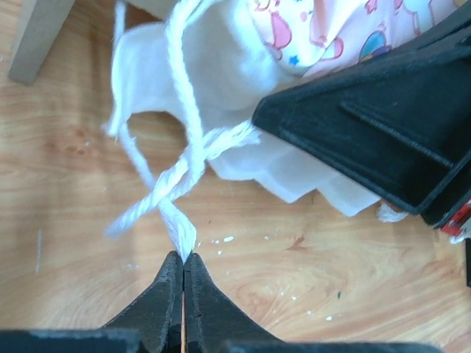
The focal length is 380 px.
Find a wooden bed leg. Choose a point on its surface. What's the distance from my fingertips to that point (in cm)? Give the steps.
Where the fingertips would meet: at (184, 260), depth ≈ 14.9 cm
Wooden bed leg: at (28, 48), depth ≈ 17.7 cm
Forward = object depth - fingertip depth = 17.7 - 14.9 = 2.8 cm
Right of the fingertips ≈ -7.3 cm
Down from the fingertips ≈ -9.6 cm
Straight-line distance = sqrt(forward^2 + right^2 + down^2) = sqrt(2.8^2 + (-7.3)^2 + (-9.6)^2) = 12.4 cm
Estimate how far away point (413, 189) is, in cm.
15.8
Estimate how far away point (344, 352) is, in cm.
3.4
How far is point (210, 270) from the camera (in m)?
0.264
